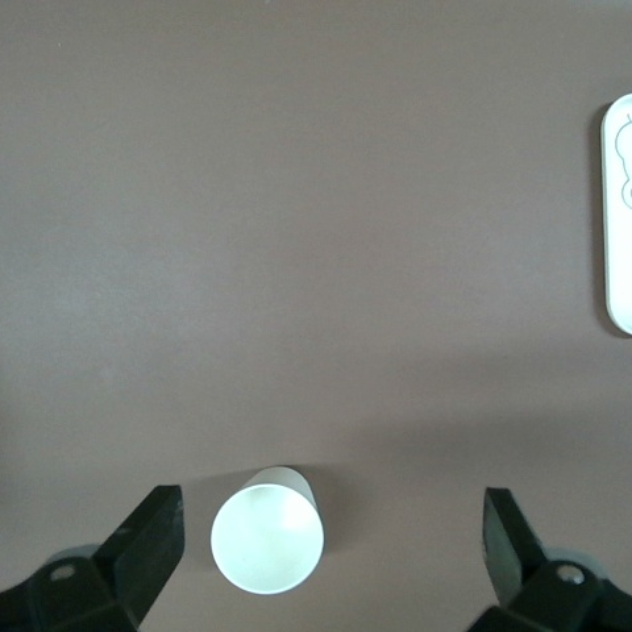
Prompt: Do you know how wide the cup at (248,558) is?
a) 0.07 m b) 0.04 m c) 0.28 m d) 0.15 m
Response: a)

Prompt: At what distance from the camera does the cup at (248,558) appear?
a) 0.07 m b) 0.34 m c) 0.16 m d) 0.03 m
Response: b)

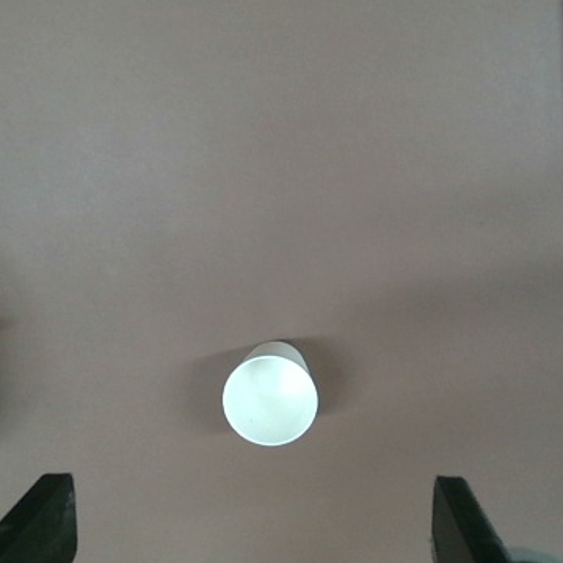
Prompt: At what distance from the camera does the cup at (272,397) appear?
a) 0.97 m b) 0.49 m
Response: b)

